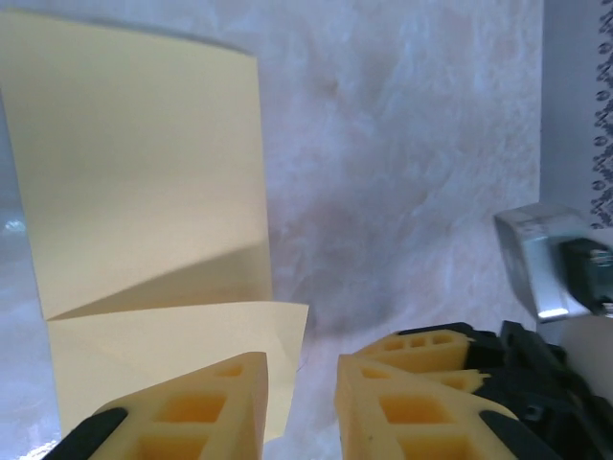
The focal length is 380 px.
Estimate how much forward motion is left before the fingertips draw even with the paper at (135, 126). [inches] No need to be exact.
I'd say 3 in.
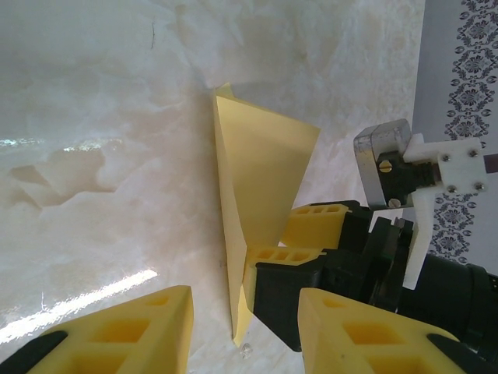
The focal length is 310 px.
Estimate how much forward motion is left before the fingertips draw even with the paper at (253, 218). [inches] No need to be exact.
I'd say 5 in.
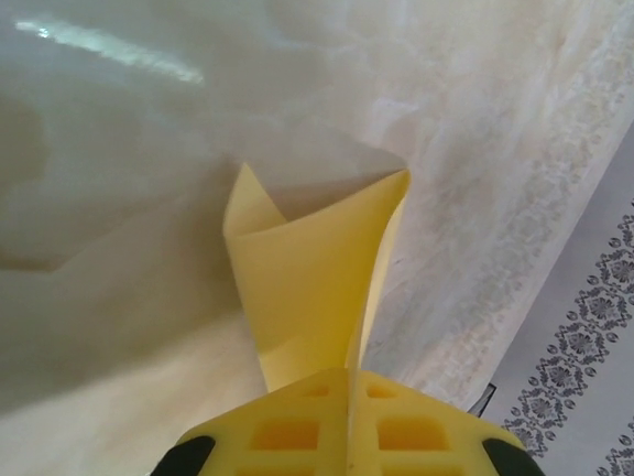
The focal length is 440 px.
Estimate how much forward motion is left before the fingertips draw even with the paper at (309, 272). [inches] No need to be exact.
I'd say 1 in.
